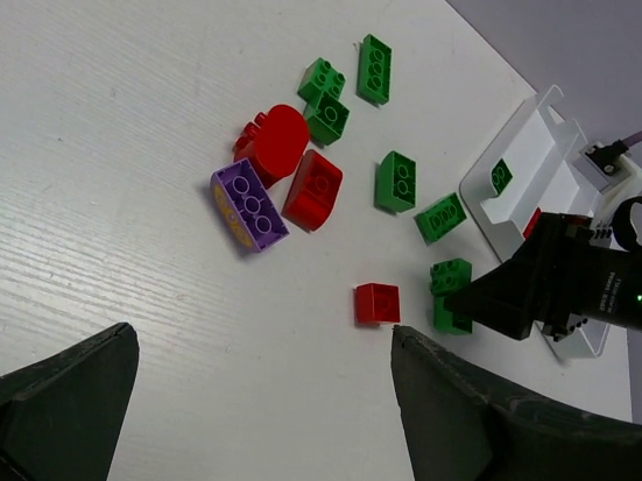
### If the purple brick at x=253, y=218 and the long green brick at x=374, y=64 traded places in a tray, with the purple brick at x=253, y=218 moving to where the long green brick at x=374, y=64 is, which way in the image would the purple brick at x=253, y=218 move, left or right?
Right.

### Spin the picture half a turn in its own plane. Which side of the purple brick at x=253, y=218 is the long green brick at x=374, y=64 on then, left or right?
Left.

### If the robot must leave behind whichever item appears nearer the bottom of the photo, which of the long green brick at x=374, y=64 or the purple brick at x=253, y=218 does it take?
The long green brick.

